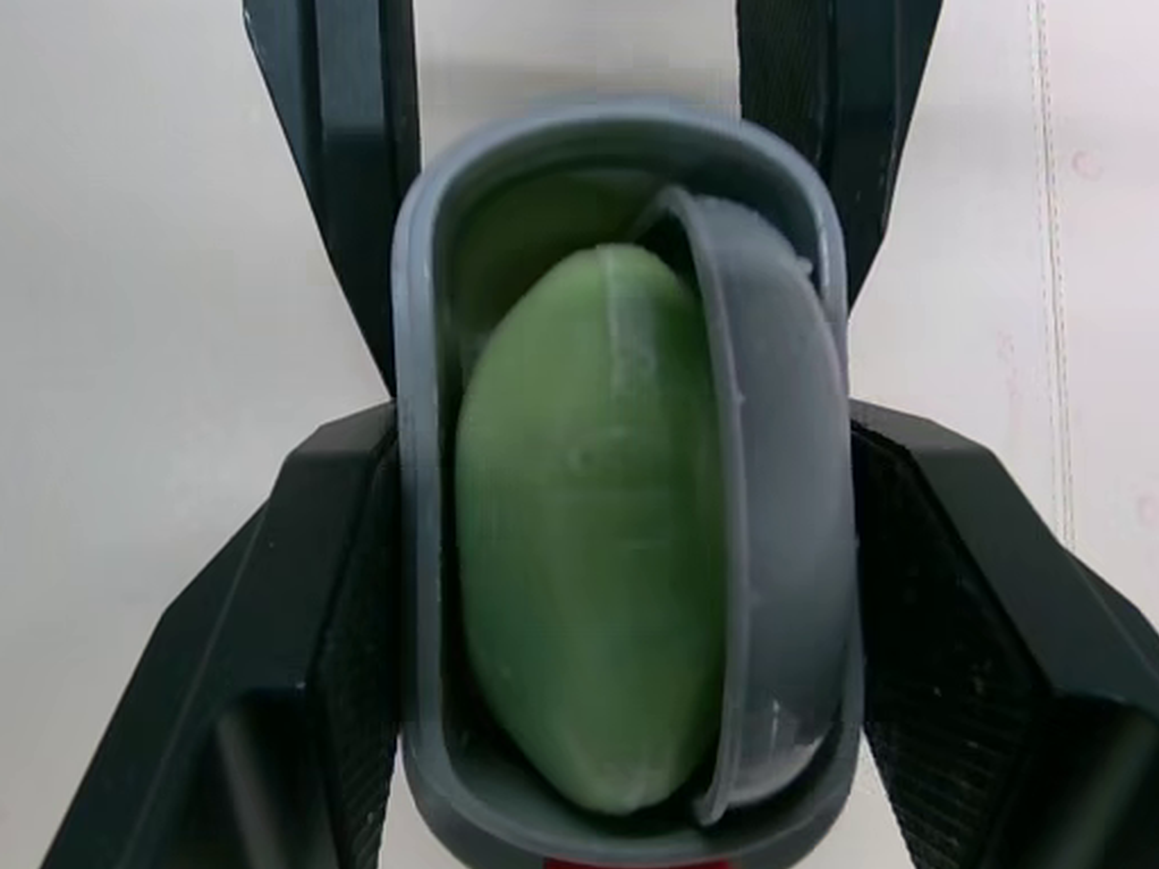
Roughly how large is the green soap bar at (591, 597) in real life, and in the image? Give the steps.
Physical size: about 4.5 cm
Opposite edges: (584, 253), (596, 809)
Size in pixels = sqrt((596 - 584)^2 + (809 - 253)^2) = 556 px
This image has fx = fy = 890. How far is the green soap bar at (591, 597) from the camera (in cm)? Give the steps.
Distance from the camera = focal length * physical size / size in pixels = 890 * 4.5 / 556 = 7.2 cm
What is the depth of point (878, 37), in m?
0.086
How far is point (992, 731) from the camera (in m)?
0.060
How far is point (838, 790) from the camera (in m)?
0.072
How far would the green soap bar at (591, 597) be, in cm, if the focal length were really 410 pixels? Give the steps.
Distance from the camera = focal length * physical size / size in pixels = 410 * 4.5 / 556 = 3.3 cm
